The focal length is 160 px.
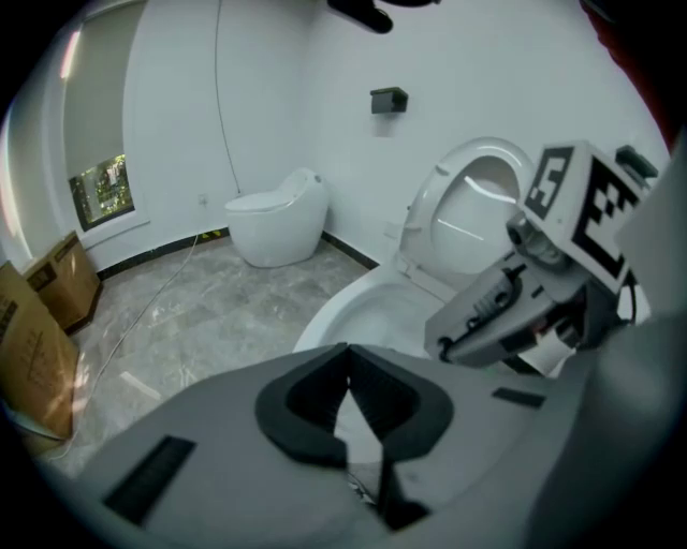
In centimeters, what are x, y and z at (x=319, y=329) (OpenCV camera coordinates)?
(-4.4, 10.4, 27.7)

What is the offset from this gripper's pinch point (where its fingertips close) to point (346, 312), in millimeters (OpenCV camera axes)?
(-4, 35, 230)

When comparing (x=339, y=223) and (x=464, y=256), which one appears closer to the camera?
(x=464, y=256)

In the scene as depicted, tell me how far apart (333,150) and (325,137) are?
0.16m

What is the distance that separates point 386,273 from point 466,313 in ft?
1.13

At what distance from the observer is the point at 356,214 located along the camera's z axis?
1053 millimetres

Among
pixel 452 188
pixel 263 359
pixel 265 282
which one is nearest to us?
pixel 452 188

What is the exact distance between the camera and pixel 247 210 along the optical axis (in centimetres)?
75.9

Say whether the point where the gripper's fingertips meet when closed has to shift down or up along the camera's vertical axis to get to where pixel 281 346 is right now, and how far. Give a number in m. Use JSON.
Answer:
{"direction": "down", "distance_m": 0.262}

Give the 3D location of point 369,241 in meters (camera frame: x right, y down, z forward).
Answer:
(0.166, -0.192, 1.039)

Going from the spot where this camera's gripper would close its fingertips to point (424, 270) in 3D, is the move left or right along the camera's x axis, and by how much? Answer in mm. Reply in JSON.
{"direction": "right", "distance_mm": 215}

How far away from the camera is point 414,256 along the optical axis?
433 mm

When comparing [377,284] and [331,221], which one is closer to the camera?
[377,284]

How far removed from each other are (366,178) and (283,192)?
22.35 inches

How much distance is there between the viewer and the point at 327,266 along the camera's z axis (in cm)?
111.9

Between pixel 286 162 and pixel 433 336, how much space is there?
1824 millimetres

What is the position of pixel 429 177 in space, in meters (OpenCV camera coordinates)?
(0.233, -0.256, 0.377)

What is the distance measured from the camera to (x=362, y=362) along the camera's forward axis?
0.09 m

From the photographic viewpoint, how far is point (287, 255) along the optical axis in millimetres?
1031

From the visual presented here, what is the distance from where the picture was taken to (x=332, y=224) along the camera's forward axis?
126.9 cm

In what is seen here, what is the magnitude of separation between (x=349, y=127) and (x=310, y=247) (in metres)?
0.87

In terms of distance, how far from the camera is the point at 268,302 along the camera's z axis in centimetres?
79.8

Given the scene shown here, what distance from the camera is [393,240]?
90.9 centimetres

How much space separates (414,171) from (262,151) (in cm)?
135.5

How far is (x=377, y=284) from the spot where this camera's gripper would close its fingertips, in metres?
0.31

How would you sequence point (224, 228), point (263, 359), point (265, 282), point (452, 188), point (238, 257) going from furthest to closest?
point (224, 228)
point (238, 257)
point (265, 282)
point (263, 359)
point (452, 188)

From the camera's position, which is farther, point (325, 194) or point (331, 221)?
point (331, 221)
